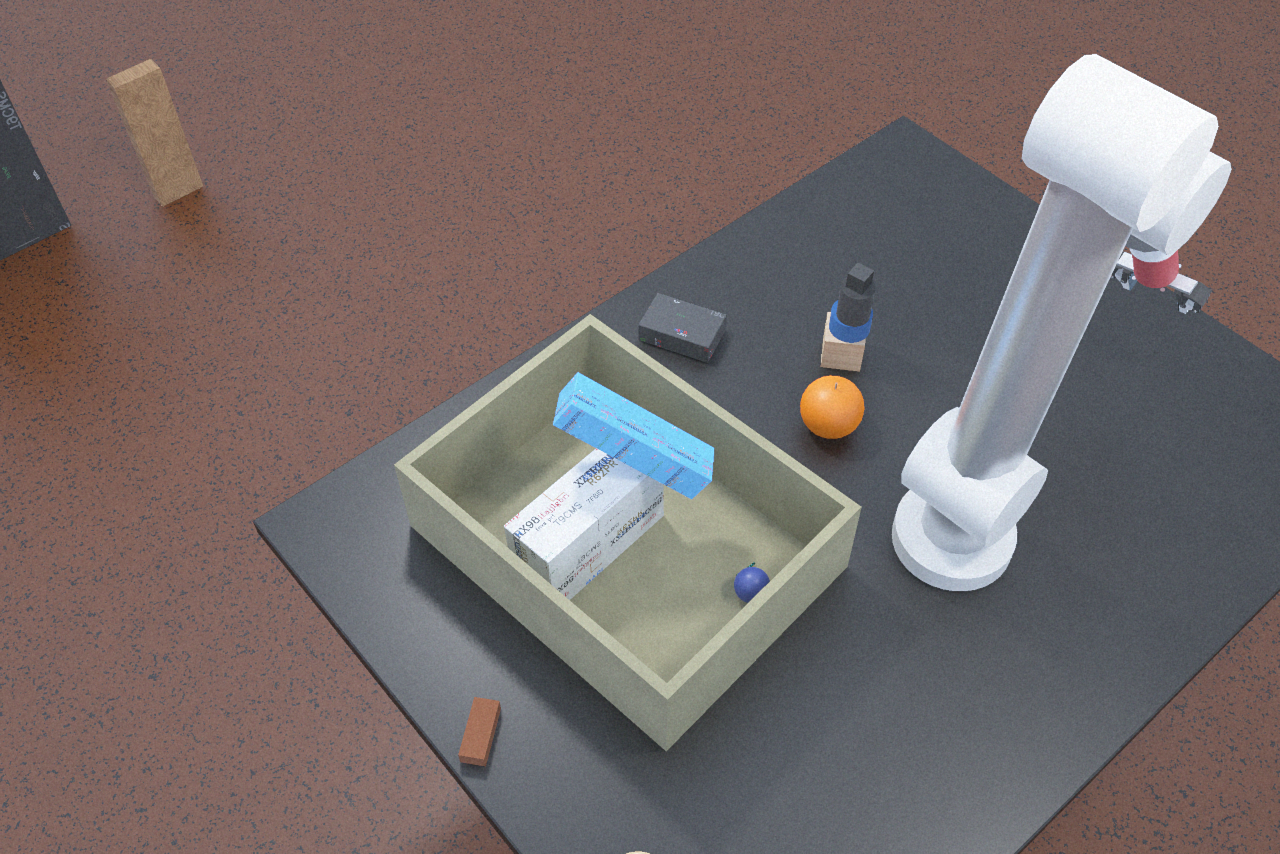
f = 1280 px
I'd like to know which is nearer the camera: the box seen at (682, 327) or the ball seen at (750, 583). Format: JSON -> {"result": "ball"}
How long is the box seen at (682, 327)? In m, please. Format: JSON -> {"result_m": 0.10}
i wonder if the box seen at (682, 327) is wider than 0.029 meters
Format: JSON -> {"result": true}
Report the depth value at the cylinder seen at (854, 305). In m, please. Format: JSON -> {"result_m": 1.52}
